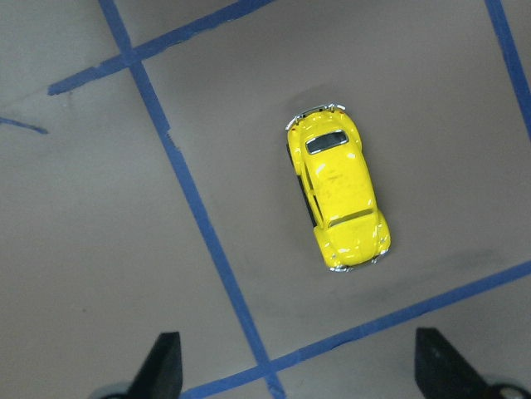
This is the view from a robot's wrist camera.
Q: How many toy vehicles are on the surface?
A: Just one.
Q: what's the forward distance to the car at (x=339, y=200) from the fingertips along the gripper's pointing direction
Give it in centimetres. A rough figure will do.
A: 9
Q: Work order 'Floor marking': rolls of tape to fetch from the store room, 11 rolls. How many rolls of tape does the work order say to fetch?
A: The work order says to fetch 11 rolls of tape.
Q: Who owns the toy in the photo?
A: Can't tell from the photo.
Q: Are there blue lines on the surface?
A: Yes, blue lines cross the surface.
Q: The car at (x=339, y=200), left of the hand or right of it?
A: right
